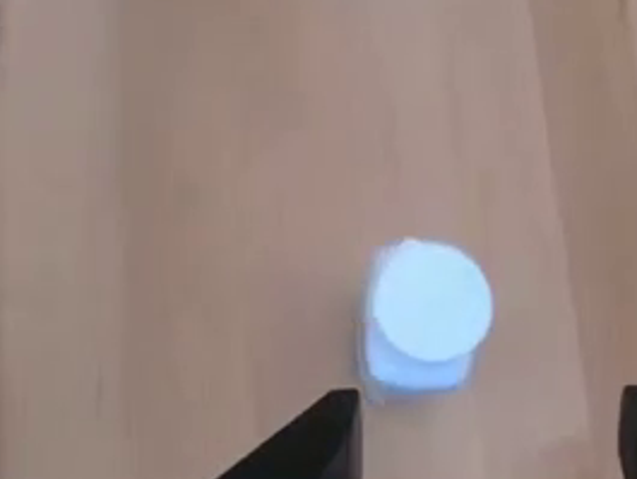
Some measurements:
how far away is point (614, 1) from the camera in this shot roughly 14.6 inches
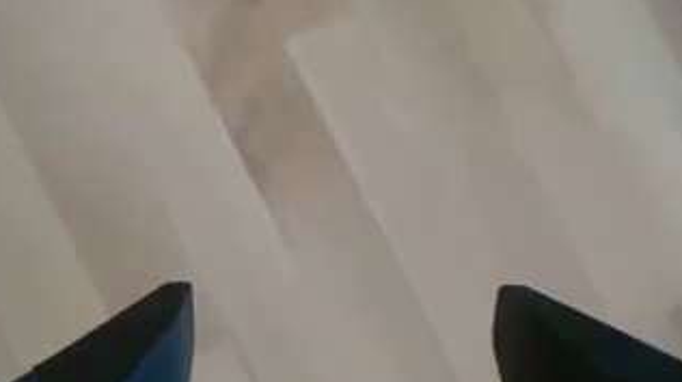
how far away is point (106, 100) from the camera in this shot roughly 13.4 inches
